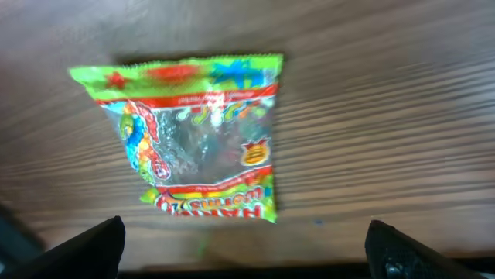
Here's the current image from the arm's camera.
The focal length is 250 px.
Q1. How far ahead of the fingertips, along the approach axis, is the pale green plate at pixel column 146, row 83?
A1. pale green plate not visible

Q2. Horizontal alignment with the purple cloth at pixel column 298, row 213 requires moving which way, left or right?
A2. can't see any purple cloth

